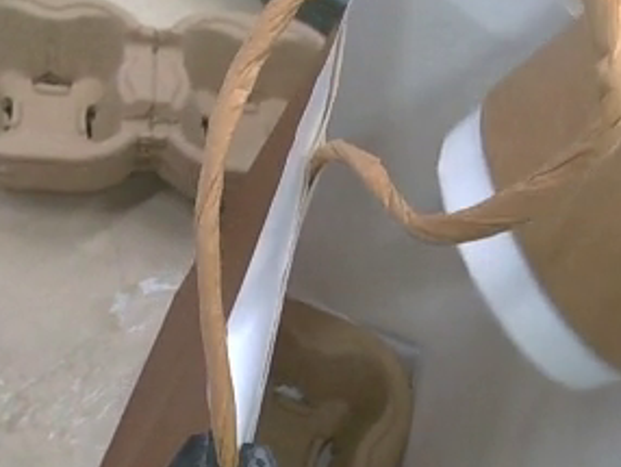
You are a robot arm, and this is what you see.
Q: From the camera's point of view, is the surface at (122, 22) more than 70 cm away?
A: No.
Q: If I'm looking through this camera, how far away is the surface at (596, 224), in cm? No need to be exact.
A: Approx. 14 cm.
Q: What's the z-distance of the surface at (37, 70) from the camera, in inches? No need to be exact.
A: Approx. 19 in.
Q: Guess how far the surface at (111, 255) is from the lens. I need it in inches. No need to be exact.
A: Approx. 19 in.
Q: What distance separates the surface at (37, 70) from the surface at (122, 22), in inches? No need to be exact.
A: Approx. 2 in.
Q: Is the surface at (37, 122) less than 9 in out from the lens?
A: No.
